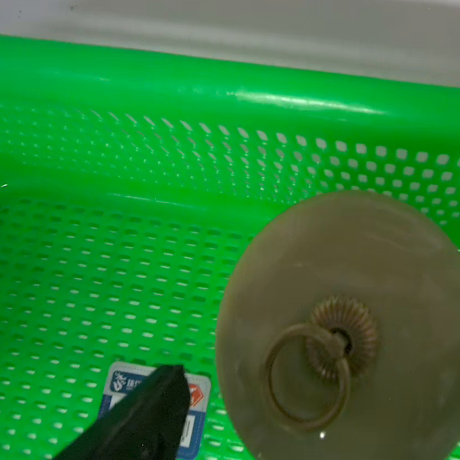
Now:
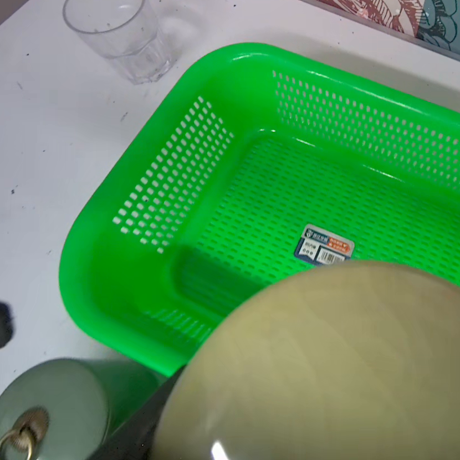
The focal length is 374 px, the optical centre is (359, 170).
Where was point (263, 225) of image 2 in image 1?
[29, 385]
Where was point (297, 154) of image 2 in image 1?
[79, 214]
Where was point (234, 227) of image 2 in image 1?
out of view
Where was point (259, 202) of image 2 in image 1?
[15, 337]
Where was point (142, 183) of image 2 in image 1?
out of view
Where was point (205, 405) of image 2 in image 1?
moved
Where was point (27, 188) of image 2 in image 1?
out of view
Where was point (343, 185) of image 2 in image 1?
[175, 257]
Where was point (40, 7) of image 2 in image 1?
out of view
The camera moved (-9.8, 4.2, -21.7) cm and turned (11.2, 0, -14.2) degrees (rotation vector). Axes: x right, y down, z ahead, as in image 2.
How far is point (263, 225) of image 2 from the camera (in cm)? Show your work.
In image 1: (29, 385)
Lens distortion: small, but non-square pixels can throw off triangulation
Depth by eye ≈ 39.3 cm
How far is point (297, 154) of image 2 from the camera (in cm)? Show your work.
In image 1: (79, 214)
Lens distortion: small
With the camera's turn undone = (79, 214) rotated by (-11.2, 0, 14.2) degrees = (61, 217)
Disparity in x = 61 - 297 = -236 px
Pixels from centre = 61 - 359 = -298 px
Depth = (focal length × move right - pixels from centre × move ahead) / disparity = (374 × (-9.8) - (-298) × (-21.7)) / (-236) = (-3665.2 - 6466.6) / (-236) = -10131.8 / (-236) = 42.9 cm
